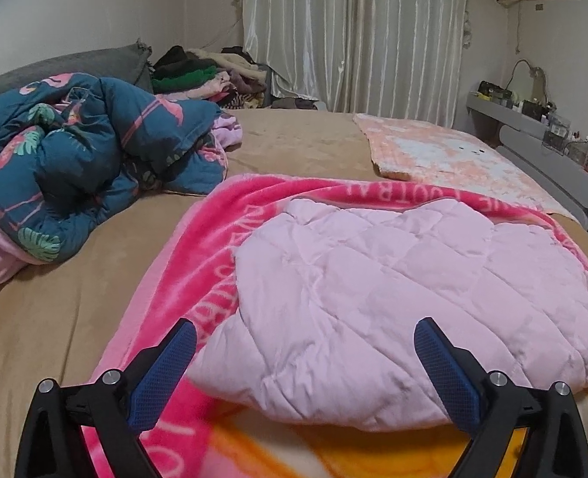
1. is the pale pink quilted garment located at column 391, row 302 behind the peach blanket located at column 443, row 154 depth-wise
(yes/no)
no
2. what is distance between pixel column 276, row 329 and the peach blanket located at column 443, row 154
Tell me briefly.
Somewhere around 995mm.
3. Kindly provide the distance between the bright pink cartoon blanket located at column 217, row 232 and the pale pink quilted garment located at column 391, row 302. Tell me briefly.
Close to 331mm.
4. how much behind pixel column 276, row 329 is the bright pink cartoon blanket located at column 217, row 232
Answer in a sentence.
It's 267mm deeper.
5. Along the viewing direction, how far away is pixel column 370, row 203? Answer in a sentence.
The depth is 518mm.
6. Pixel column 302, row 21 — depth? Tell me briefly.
About 1863mm.
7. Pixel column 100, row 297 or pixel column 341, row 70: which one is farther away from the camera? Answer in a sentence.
Pixel column 341, row 70 is the more distant one.
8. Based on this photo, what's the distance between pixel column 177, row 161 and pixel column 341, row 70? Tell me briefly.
Looks like 2088mm.
